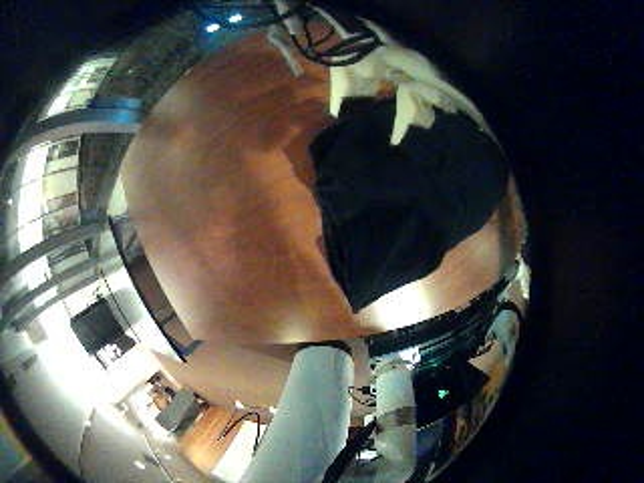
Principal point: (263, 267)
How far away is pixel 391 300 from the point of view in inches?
6.62

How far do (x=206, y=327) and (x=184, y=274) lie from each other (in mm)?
147

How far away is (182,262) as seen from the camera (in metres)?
0.302

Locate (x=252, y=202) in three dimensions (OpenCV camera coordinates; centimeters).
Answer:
(-1.3, -9.0, 19.7)

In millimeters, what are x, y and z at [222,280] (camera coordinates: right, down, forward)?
(-73, 24, 273)

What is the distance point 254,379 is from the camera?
71.84 inches

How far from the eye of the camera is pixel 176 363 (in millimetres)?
3119

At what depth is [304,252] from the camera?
7.69 inches

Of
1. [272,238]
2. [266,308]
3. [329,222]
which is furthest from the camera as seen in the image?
[266,308]

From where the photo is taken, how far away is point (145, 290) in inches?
86.15

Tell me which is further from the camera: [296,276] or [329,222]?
[296,276]

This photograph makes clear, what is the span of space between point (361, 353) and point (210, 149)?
155.3cm

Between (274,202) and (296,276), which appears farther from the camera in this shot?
(296,276)

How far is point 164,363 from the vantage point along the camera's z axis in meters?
3.877

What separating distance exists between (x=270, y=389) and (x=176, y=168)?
251.9 centimetres

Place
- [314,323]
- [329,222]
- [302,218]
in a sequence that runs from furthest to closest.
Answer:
[314,323]
[302,218]
[329,222]

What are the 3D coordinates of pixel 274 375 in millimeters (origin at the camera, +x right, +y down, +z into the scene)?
(155, 1316, 1594)

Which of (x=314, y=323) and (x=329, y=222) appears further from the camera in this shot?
(x=314, y=323)

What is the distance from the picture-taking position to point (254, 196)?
19.3cm

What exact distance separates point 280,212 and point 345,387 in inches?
43.70

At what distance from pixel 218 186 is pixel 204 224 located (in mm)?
69

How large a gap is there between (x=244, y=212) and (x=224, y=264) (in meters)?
0.098

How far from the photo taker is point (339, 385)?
72.9 centimetres
